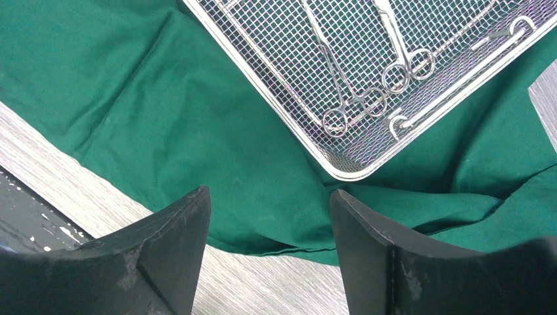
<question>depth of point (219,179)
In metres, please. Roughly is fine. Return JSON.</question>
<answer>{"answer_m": 0.26}</answer>
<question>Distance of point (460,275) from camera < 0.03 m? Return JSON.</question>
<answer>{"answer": false}</answer>
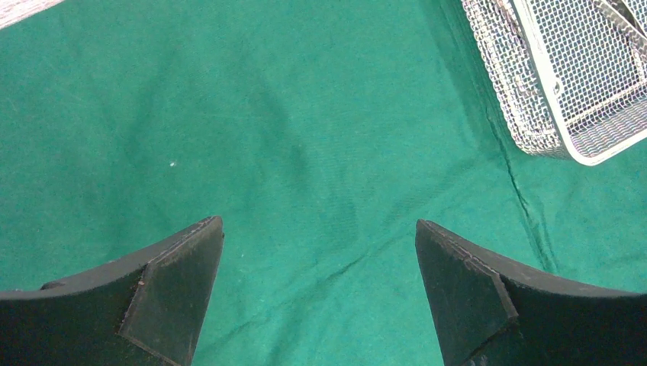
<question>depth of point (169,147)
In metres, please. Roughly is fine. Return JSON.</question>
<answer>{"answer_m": 0.27}</answer>
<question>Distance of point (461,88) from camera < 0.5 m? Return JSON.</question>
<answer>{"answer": true}</answer>
